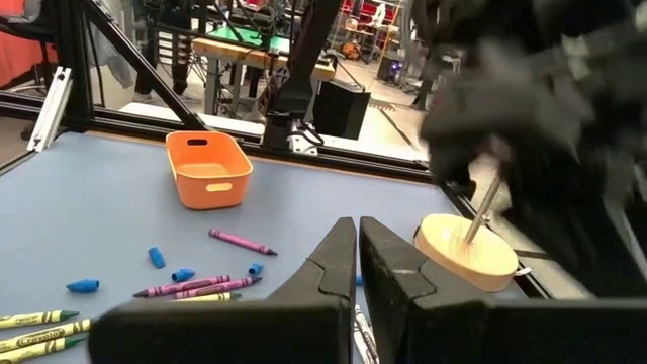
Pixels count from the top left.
[request] Quick one: gripper-relative move to the yellow crayon at (59, 332), all three components? (Unit: cm) Use a full sentence.
[reply] The fingertips will meet the yellow crayon at (59, 332) after a gripper-frame move of 22.9 cm to the left, 15.5 cm down and 11.0 cm forward.
[request] camera view, up or down, to get the fingers pointed at the purple-pink crayon at (167, 289)
Use a full sentence.
[reply] In image space, the end effector points at the purple-pink crayon at (167, 289) after moving down.
[request] Camera view: the purple-pink crayon at (167, 289) left or right of the gripper? Use a full sentence.
[reply] To bring the tool in line with the purple-pink crayon at (167, 289), nudge it left.
